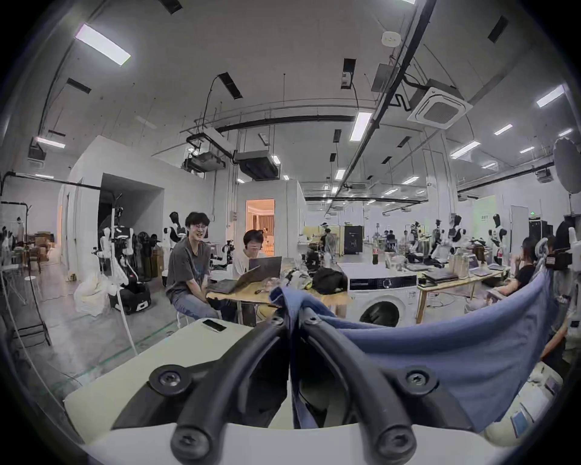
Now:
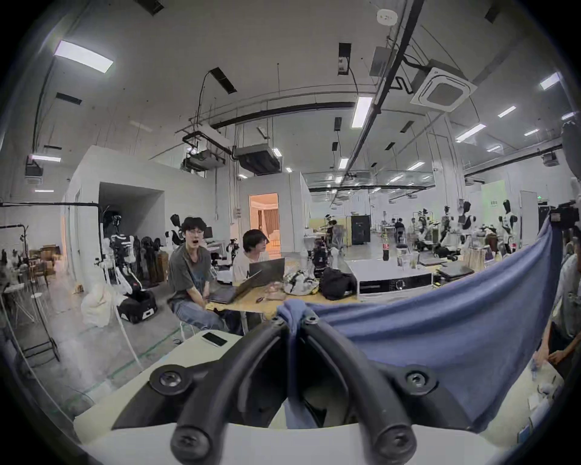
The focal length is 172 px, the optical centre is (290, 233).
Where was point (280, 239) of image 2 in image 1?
[273, 245]
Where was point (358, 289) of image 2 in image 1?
[348, 285]
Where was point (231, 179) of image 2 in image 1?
[230, 183]
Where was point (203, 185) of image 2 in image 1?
[202, 186]
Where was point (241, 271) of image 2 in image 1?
[240, 266]
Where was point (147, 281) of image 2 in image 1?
[141, 276]
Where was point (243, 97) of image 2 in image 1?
[248, 103]
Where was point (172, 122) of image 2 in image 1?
[176, 122]
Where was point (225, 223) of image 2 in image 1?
[221, 225]
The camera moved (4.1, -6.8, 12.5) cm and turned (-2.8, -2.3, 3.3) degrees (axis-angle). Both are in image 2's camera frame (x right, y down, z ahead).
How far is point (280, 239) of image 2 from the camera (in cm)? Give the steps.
Match in image 1: (273, 245)
Lens distortion: small
Corrected for the turn = (273, 245) rotated by (2.8, 2.3, -3.3) degrees = (280, 237)
Shift in y = 237 − 239 = -2 px, too small to triangulate
Depth ≈ 621.8 cm
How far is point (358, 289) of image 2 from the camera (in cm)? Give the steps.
Match in image 1: (348, 285)
Lens distortion: small
Corrected for the turn = (348, 285) rotated by (2.8, 2.3, -3.3) degrees = (358, 273)
Shift in y = 273 − 289 = -16 px
Pixels from centre = 273 − 233 = 40 px
Depth = (focal length × move down − pixels from centre × move ahead) / shift = (172 × (-6.8) − 40 × 12.5) / (-16) = (-1169.6 − 500) / (-16) = -1669.6 / (-16) = 104.3 cm
